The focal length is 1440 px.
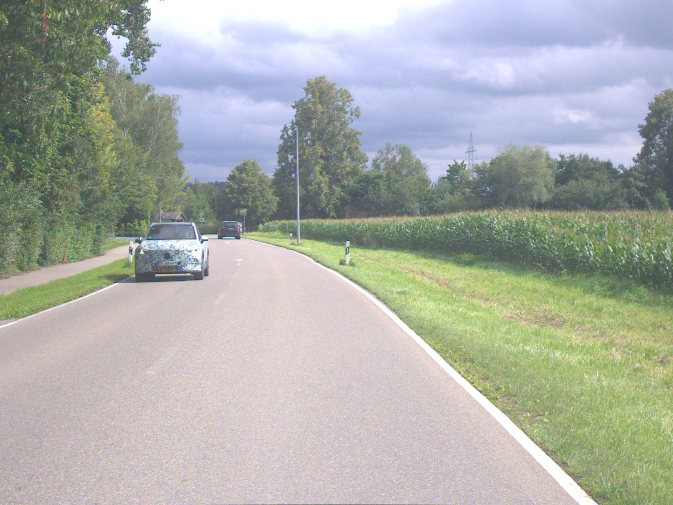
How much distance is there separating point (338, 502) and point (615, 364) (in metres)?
8.95

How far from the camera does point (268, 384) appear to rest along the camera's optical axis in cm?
1380

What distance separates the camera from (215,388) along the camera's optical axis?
13.2 metres

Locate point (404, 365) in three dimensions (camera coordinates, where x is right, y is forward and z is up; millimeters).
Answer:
(738, 15788, -1222)

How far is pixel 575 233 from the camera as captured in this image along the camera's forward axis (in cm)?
4481

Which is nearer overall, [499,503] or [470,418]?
[499,503]

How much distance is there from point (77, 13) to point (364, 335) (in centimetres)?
1438

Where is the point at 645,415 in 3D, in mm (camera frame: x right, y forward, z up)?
(2491, 11669, -1310)

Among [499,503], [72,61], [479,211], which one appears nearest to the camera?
[499,503]

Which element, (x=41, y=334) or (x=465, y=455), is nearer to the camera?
(x=465, y=455)

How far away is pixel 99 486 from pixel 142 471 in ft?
2.04

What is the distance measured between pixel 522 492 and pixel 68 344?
37.4ft

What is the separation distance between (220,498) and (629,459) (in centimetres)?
291

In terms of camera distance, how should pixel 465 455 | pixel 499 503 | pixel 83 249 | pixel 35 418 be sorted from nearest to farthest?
pixel 499 503 < pixel 465 455 < pixel 35 418 < pixel 83 249

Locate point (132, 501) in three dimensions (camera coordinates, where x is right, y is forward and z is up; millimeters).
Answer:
(-1131, 7970, -1365)

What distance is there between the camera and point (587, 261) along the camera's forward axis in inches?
1684

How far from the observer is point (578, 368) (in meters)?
15.4

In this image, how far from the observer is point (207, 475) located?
28.9 ft

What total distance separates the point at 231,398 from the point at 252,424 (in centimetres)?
175

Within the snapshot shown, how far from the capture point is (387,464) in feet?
30.2

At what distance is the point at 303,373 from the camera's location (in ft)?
48.4

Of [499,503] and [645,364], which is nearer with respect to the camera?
[499,503]

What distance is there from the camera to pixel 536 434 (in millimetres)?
10742
